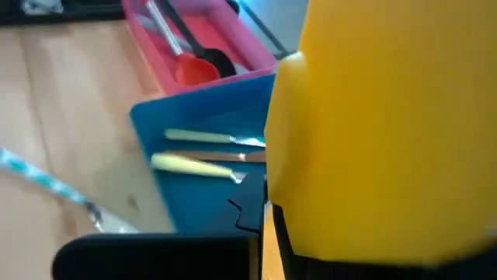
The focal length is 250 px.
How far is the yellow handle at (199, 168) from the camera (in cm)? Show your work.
Physical span: about 10.9 cm
Edges: (151, 159), (231, 175)
Span in pixels = sqrt((231 - 151)^2 + (175 - 159)^2) = 82 px
Distance from the camera = focal length * physical span / span in pixels = 250 * 10.9 / 82 = 33.2 cm
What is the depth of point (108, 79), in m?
0.403
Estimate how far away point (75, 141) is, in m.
0.331
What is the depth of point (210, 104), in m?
0.388
